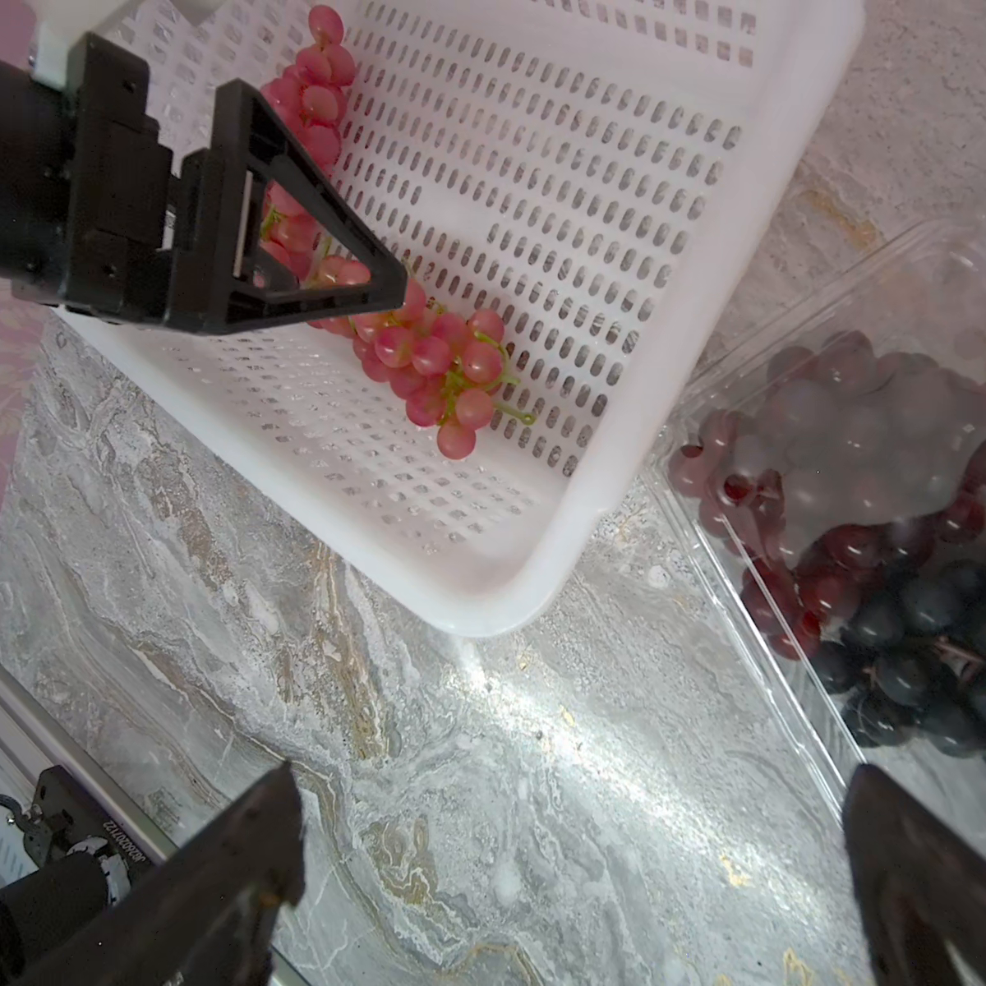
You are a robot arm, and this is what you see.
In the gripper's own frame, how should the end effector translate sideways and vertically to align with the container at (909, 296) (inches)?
You'd move 5.6 in to the right and 2.0 in up.
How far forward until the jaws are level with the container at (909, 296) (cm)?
Around 17.6 cm forward.
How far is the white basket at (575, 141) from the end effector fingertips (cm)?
Approximately 28.0 cm.
